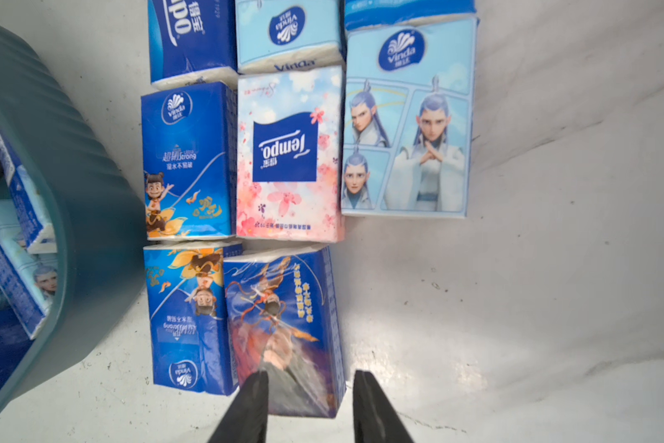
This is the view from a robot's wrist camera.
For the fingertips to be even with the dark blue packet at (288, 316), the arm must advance 38 millimeters.
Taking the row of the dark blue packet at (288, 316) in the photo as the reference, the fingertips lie below it.
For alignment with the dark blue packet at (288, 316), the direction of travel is left.
